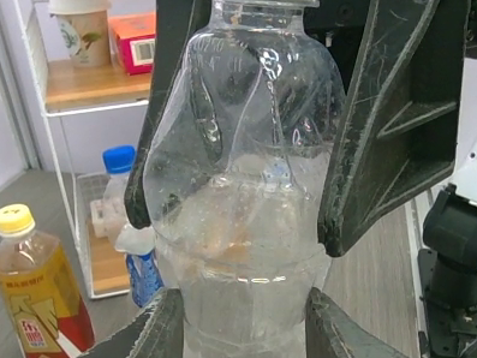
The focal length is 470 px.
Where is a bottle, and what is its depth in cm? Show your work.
Pixel: (237, 162)
Opposite edges: (152, 225), (317, 240)
Span in the image = sqrt((317 - 152)^2 + (240 - 225)^2) = 166 px
Real span ≈ 4.8 cm
Distance = focal length * real span / span in the image = 470 * 4.8 / 166 = 13.6 cm
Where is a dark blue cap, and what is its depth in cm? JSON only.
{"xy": [119, 159], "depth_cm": 41.9}
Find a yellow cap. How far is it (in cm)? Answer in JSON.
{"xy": [12, 219], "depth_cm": 41.1}
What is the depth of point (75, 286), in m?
0.482
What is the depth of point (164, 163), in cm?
13.3
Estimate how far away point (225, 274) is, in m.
0.131
